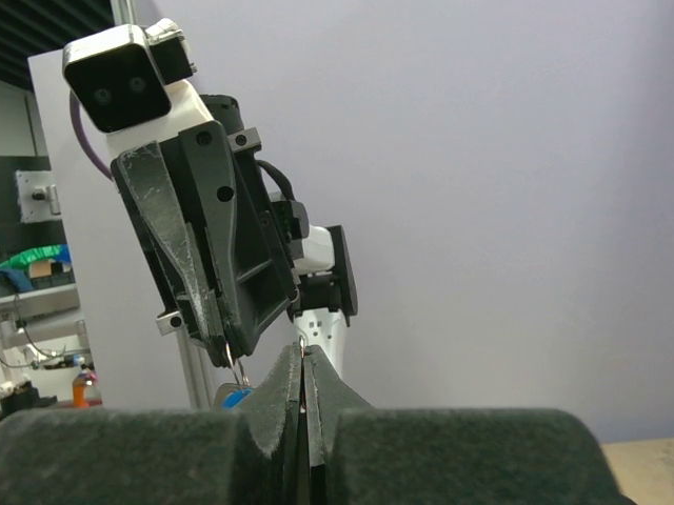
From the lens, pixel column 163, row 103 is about 238 millimetres away.
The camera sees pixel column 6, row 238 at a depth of 1035 millimetres.
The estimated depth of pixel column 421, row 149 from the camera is 749 millimetres.
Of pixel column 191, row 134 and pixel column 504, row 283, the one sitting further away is pixel column 504, row 283.
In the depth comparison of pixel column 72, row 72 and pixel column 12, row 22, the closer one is pixel column 72, row 72.
